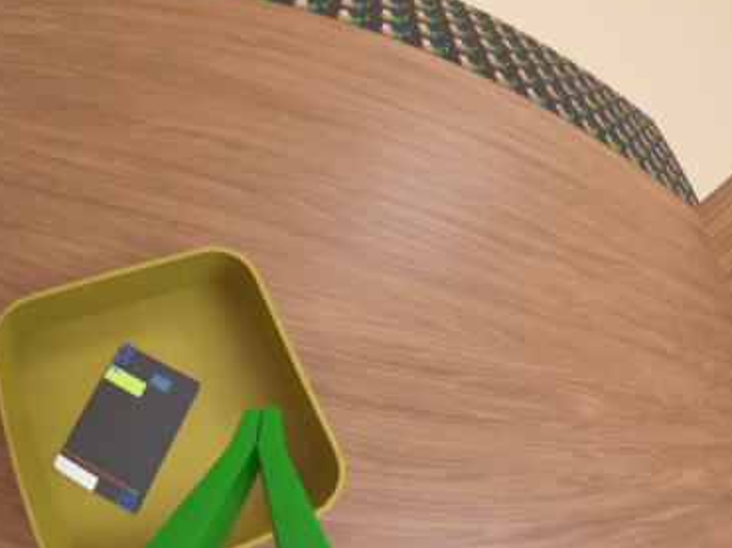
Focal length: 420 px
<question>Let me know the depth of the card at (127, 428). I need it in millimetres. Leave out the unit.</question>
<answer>189</answer>
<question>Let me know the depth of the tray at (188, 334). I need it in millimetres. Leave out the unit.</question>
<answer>231</answer>
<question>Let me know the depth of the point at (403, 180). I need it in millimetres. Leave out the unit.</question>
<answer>375</answer>
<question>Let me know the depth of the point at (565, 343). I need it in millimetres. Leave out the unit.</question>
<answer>353</answer>
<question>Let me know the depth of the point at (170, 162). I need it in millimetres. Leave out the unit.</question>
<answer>291</answer>
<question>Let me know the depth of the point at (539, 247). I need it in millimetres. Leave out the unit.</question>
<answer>406</answer>
